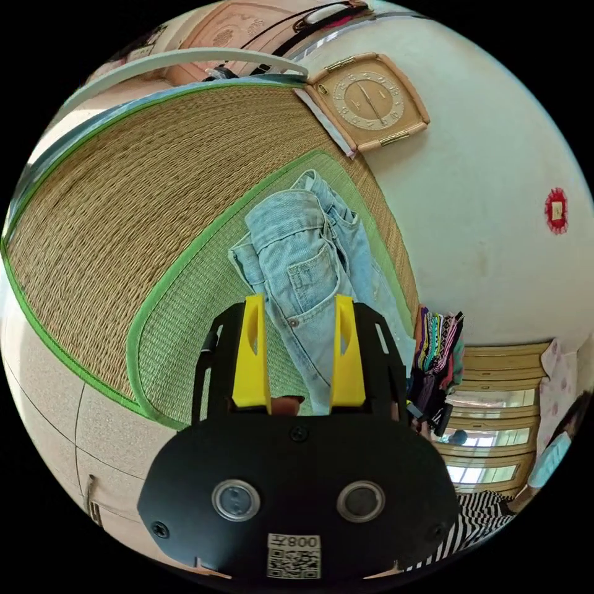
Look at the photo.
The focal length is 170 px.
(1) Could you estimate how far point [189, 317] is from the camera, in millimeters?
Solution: 212 millimeters
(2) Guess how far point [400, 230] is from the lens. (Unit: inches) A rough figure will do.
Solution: 39 inches
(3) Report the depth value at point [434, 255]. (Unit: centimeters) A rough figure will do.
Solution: 99 centimeters
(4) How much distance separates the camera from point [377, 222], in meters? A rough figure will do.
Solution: 0.72 meters
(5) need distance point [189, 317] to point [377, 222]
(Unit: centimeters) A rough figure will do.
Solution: 83 centimeters
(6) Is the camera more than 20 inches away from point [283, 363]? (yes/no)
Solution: no
